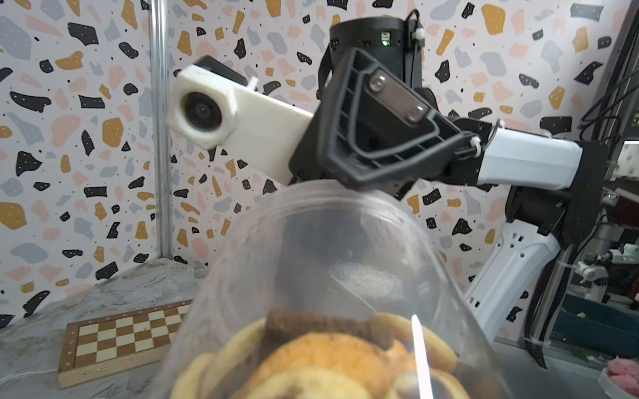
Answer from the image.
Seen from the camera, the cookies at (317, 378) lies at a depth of 5 cm.
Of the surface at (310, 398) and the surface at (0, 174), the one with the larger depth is the surface at (0, 174).
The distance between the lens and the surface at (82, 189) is 67 cm.
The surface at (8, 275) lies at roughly 57 cm from the camera.
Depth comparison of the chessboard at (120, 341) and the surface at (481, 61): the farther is the surface at (481, 61).
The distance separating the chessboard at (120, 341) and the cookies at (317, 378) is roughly 59 cm.
